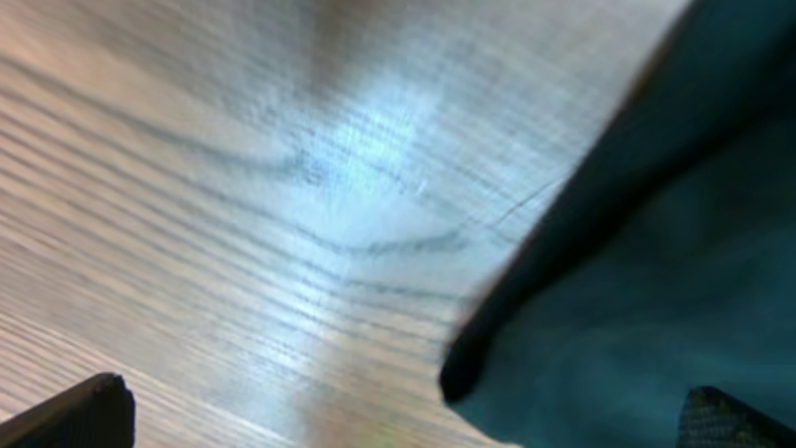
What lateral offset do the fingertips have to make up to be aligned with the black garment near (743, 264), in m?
right: 0.071
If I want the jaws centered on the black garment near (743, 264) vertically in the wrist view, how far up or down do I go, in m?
up: 0.008
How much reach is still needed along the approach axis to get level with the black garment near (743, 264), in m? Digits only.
0.031
